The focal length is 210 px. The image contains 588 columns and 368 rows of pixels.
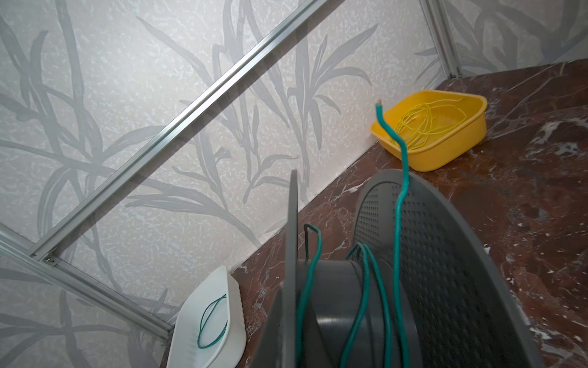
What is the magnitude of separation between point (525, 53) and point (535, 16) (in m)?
0.08

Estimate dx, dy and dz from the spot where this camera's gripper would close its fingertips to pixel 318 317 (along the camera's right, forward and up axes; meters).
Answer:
(0.014, 0.010, -0.012)

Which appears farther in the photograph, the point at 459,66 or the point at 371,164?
the point at 459,66

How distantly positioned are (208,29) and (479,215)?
647 millimetres

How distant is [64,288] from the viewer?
53.6cm

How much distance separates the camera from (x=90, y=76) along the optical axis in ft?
1.52

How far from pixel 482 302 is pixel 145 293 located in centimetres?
81.0

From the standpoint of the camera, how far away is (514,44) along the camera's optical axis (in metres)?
0.51

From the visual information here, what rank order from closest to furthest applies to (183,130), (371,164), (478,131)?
(478,131) → (183,130) → (371,164)

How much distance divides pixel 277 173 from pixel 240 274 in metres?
0.30

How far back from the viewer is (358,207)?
0.19m

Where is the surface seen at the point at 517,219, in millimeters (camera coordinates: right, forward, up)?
(298, 274, -44)

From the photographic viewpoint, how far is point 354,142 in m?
0.67

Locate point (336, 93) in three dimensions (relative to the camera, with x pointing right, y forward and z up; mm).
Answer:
(127, 612, 249)

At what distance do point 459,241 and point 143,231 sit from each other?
70.7 cm

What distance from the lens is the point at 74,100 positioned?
46.9 cm

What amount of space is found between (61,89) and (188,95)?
0.849 ft

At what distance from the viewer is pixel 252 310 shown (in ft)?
1.53

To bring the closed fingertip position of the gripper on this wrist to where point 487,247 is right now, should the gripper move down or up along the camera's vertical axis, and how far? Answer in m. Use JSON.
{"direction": "down", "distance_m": 0.028}

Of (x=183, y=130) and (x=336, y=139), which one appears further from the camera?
(x=336, y=139)

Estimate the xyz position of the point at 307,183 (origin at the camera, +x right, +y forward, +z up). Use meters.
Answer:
(0.047, 0.665, -0.001)

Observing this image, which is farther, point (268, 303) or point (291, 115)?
point (291, 115)

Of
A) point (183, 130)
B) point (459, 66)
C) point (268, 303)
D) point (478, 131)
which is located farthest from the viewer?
point (459, 66)

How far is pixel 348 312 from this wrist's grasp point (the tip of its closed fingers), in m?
0.03

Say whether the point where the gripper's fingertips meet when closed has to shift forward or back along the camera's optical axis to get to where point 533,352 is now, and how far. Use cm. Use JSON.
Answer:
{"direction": "back", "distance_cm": 4.2}

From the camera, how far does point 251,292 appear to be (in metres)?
0.51

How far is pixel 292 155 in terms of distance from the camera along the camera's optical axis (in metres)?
0.63
